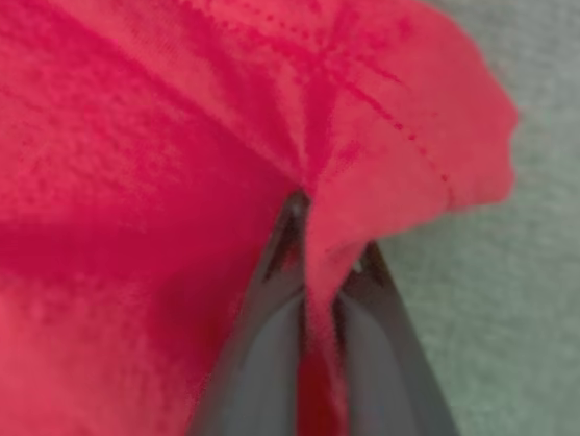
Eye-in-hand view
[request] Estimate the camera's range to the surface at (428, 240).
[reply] 0.094m
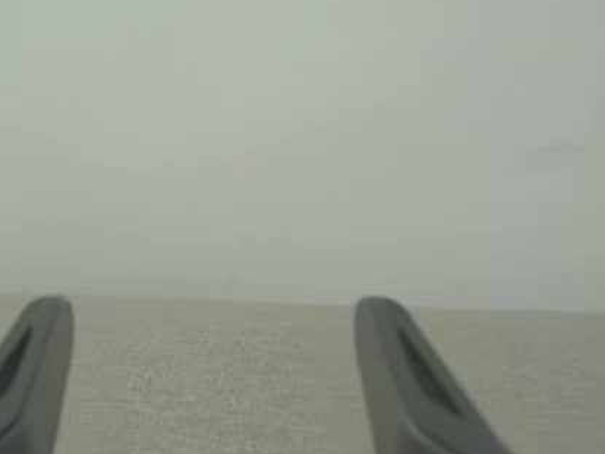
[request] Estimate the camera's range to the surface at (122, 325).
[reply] 0.448m
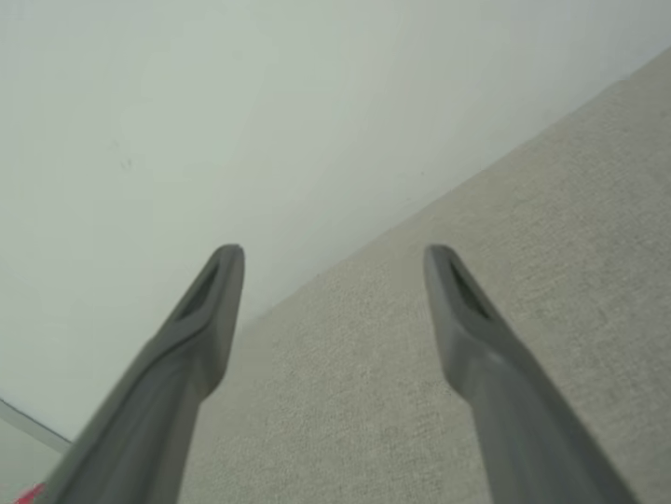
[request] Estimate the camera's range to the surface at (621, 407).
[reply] 0.196m
